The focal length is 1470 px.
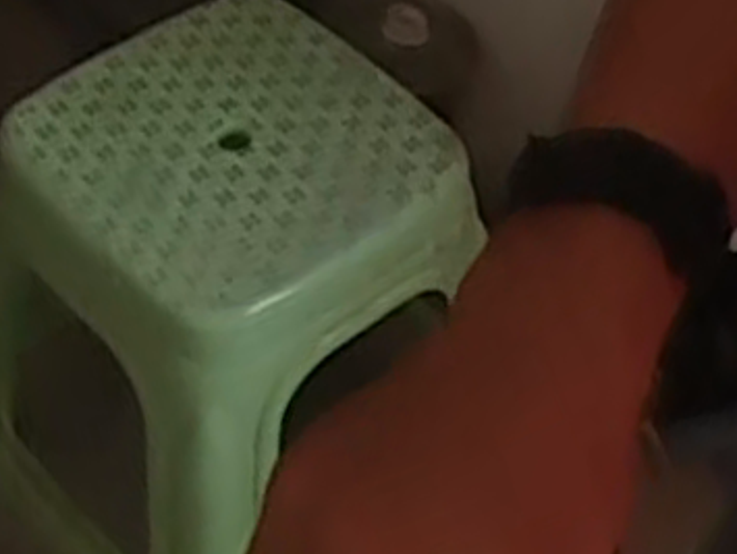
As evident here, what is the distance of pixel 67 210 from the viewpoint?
99.9cm

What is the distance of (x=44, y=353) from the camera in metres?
1.23

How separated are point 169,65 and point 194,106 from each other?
39mm

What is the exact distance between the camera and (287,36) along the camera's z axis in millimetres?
1095

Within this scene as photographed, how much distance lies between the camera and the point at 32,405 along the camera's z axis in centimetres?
125.0

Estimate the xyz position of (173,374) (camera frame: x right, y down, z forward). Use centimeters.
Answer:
(-12.9, 6.4, 96.8)

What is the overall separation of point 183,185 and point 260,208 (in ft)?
0.18

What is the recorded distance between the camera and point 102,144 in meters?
1.02

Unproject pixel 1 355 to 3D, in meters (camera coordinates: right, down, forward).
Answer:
(-0.305, 0.065, 1.217)

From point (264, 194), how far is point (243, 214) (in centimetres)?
2.2

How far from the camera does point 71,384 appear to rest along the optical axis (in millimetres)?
1255

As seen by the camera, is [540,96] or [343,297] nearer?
[343,297]

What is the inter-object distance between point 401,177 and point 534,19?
0.44 meters

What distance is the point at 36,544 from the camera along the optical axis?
1.32m

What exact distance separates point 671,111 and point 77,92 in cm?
68.8

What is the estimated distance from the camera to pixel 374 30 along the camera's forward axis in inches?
55.34

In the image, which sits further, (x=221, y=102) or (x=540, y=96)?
(x=540, y=96)

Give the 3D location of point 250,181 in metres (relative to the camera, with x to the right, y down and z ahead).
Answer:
(-0.082, -0.067, 1.019)

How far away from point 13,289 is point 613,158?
0.85m

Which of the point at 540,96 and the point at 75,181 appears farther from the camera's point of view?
the point at 540,96

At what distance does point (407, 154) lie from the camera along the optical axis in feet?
3.43
